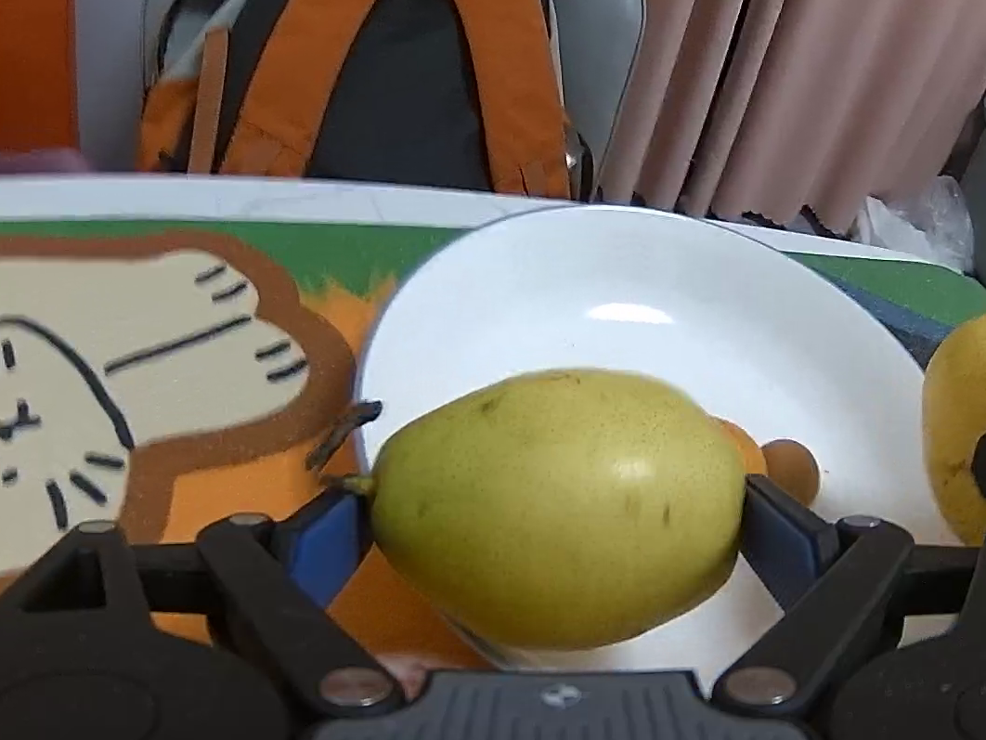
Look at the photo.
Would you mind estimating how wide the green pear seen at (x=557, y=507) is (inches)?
2.8
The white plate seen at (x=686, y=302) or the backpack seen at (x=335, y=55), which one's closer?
white plate
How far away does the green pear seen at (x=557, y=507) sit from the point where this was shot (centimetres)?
11.2
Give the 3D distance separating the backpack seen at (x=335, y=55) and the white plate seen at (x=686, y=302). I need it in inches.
14.2
